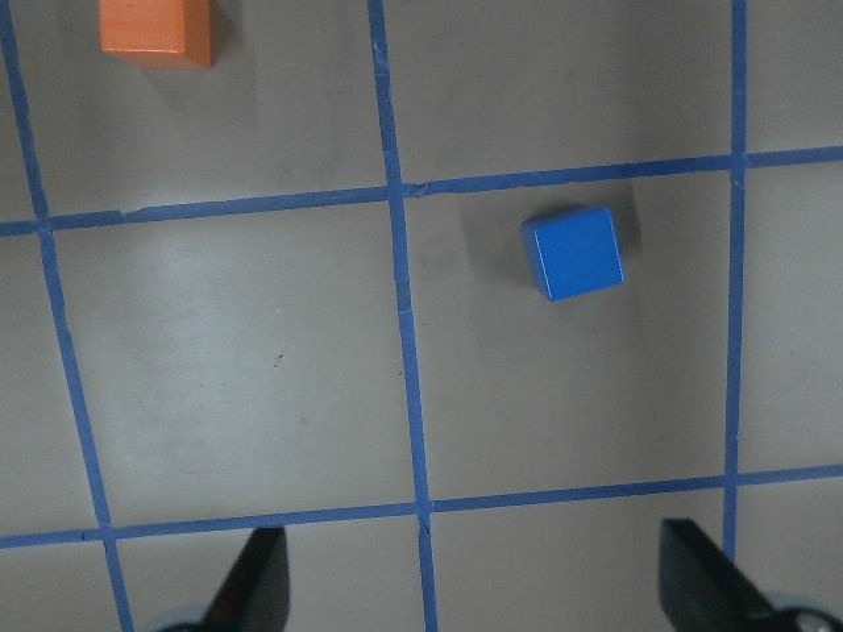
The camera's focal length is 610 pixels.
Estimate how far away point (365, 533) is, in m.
0.477
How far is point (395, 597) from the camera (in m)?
0.489
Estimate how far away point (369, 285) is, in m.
0.436
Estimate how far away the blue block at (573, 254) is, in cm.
38.2
